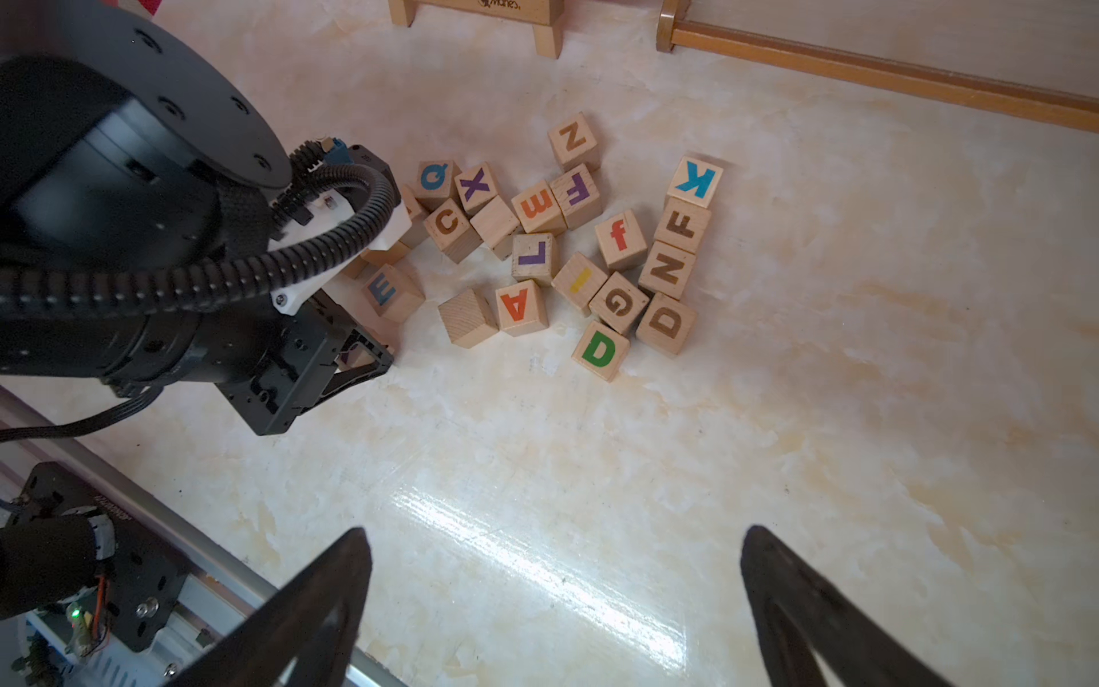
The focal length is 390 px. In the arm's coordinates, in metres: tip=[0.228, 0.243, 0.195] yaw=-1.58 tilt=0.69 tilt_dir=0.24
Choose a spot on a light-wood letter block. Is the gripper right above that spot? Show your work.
Light-wood letter block: at (577, 282)
Spot straight below the gripper: (602, 470)
Offset right in the picture ≈ -0.012 m
Offset up in the picture ≈ 0.118 m
Picture right, in the arm's axes = (cos(yaw), sin(yaw)) = (cos(-1.58), sin(-1.58)) = (-0.009, -1.000)
Picture up, in the arm's axes = (-sin(yaw), cos(yaw)) = (1.000, -0.009)
Move = offset right · picture right + offset up · picture up = -0.012 · (-0.009, -1.000) + 0.118 · (1.000, -0.009) = (0.118, 0.011) m
Goal = tip + move = (0.228, 0.243) + (0.118, 0.011) = (0.346, 0.254) m
Length of the move = √(0.118² + 0.011²) = 0.119 m
Lined up (within 0.02 m)? 0.119 ≥ 0.02, so no
